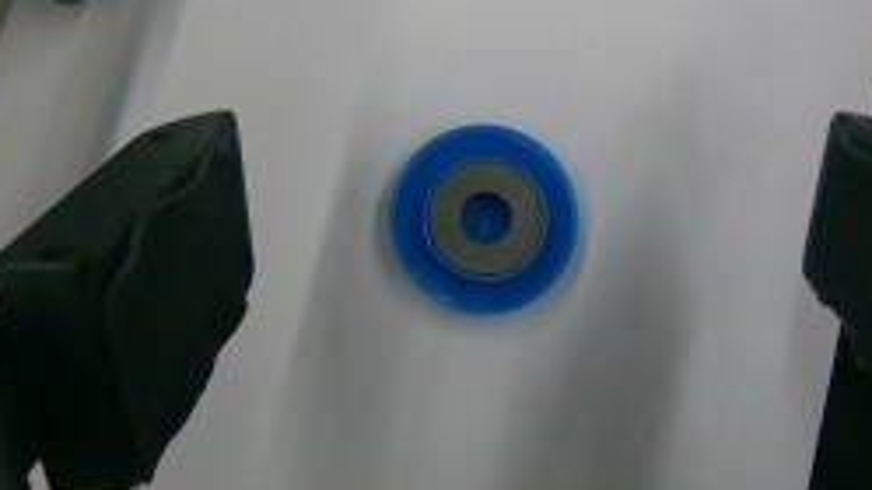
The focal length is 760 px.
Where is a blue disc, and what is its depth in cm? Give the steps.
Position in the image: (481, 208)
Edge pixels: (390, 220), (576, 220)
Apparent size = 576 - 390 = 186 px
Physical size ≈ 2.9 cm
Distance = focal length * physical size / apparent size = 760 * 2.9 / 186 = 11.8 cm
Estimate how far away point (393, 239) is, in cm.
11.8
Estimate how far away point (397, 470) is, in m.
0.120
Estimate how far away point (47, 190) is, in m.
0.120
